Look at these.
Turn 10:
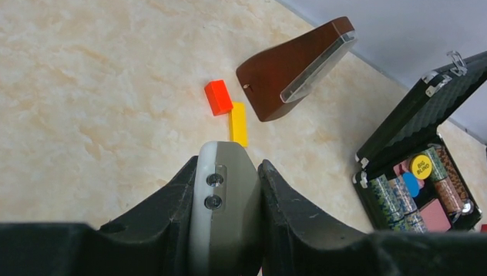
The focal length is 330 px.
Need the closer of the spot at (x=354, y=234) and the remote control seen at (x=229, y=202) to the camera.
the spot at (x=354, y=234)
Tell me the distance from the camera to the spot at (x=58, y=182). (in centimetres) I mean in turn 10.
~39.4 centimetres
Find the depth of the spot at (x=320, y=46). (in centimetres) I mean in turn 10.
~45.1 centimetres
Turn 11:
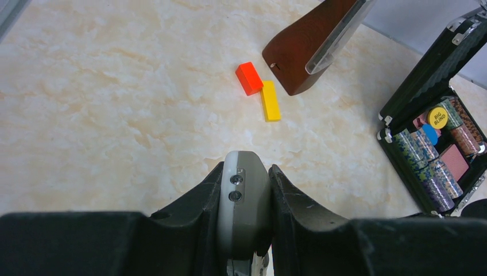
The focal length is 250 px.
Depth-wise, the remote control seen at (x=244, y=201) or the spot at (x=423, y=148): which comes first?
the remote control seen at (x=244, y=201)
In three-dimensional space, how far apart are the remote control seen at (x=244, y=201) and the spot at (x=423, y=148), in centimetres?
~54.7 centimetres
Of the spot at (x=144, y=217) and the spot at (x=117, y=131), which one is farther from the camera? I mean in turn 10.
the spot at (x=117, y=131)
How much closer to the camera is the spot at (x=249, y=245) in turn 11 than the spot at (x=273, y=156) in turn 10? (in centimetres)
47.7 centimetres
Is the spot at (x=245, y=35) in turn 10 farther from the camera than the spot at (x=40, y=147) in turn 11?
yes
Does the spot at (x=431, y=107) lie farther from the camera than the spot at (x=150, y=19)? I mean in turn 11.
yes
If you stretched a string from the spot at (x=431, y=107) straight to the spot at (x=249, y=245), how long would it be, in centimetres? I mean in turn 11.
~65.1 centimetres
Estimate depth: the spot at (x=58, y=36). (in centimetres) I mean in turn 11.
~35.8 centimetres
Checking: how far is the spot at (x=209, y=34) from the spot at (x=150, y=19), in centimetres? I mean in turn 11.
~10.3 centimetres
